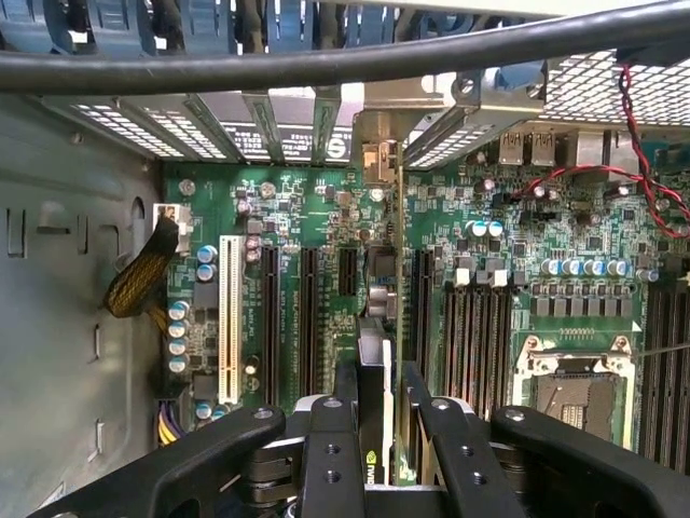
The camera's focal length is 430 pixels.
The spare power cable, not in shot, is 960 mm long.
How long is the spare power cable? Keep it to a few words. 960 mm
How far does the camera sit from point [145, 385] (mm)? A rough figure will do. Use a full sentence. In this image, the depth of point [145, 385] is roughly 215 millimeters.
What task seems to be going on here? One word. Assembly
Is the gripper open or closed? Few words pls Closed on a card
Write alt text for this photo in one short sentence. A black gripper reaches into an open computer case with a green circuit board.
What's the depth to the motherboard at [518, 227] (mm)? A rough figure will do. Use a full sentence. The camera is separated from the motherboard at [518, 227] by 239 millimeters.
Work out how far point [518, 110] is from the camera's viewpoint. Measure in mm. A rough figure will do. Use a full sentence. From where the picture was taken, point [518, 110] is about 125 millimeters away.
